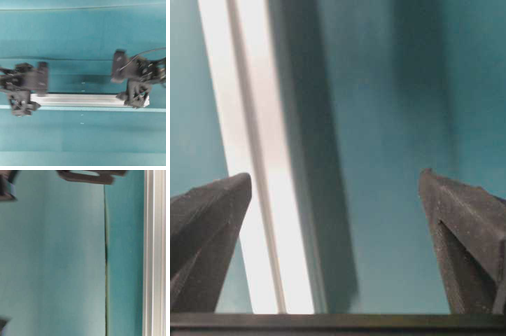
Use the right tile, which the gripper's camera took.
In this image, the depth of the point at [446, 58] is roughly 254 mm.
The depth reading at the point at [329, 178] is 265 mm.
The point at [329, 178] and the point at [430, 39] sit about 96 mm from each other.
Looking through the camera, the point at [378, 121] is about 260 mm away.
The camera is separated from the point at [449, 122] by 259 mm.
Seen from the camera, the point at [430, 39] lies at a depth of 253 mm.
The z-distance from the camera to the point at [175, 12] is 253 mm.
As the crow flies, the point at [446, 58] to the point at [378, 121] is 51 mm.
